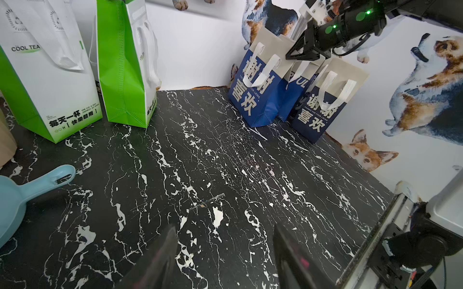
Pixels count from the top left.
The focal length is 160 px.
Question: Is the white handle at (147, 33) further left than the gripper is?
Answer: Yep.

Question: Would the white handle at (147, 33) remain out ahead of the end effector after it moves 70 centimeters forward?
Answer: Nope.

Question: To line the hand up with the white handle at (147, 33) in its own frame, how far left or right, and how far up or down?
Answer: Left 16.3 centimeters / up 12.3 centimeters.

